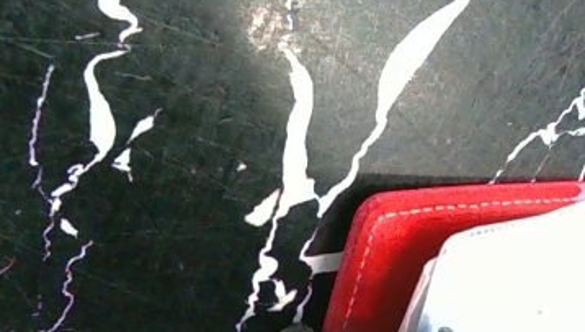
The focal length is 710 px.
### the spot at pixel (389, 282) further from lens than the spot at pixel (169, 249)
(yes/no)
yes

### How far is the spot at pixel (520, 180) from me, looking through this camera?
about 14.7 cm

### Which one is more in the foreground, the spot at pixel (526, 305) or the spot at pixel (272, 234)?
the spot at pixel (272, 234)

